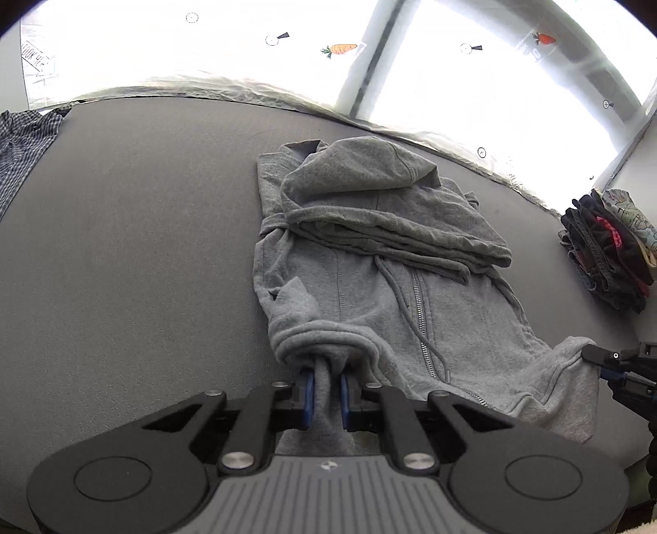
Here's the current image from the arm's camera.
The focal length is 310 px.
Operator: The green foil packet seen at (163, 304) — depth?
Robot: No green foil packet in view.
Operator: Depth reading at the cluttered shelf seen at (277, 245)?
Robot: Not in this picture.
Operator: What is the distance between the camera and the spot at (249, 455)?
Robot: 6.2 cm.
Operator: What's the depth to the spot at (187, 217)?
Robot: 30.6 cm.
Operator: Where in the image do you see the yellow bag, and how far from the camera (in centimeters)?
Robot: Yellow bag not visible.
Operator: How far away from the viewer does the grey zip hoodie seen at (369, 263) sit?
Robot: 33.0 cm.
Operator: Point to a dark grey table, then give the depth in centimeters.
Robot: (123, 246), 25.9 cm
